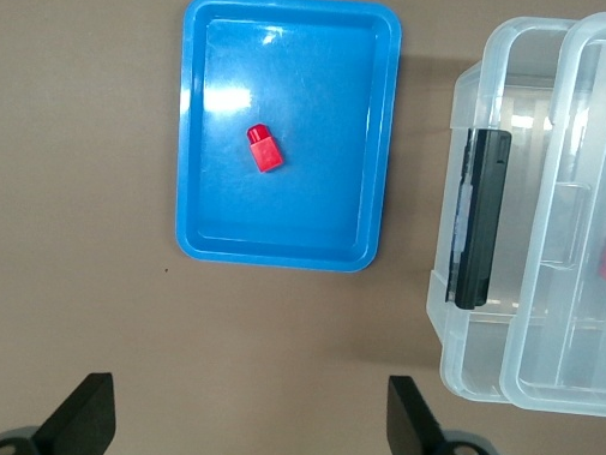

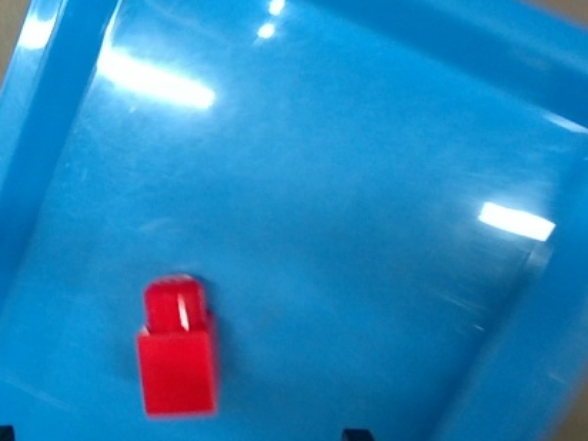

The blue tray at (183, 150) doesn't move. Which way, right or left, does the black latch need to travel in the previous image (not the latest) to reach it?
left
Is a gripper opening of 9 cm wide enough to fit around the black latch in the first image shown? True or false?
true
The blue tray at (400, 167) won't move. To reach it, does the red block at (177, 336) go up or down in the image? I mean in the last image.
up
